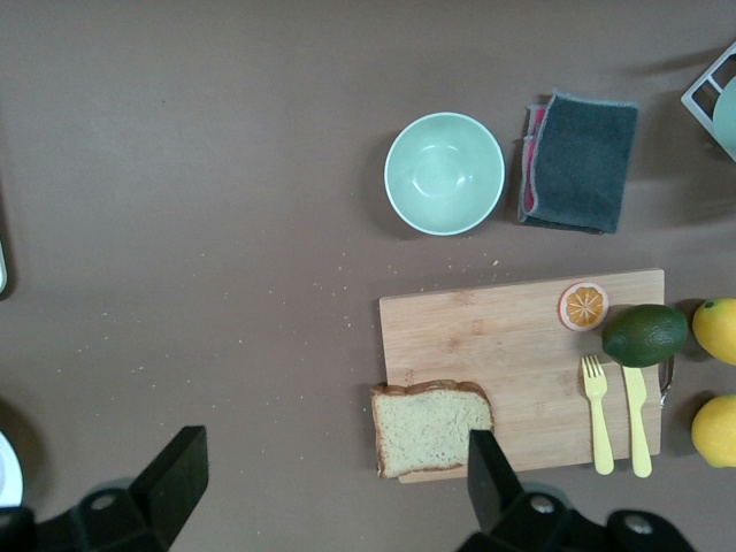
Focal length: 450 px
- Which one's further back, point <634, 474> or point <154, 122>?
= point <634, 474>
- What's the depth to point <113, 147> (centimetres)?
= 48.9
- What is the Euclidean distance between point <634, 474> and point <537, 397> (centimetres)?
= 18.0
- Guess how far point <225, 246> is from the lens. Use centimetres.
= 51.1
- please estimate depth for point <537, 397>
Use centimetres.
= 53.4
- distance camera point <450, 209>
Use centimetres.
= 47.9
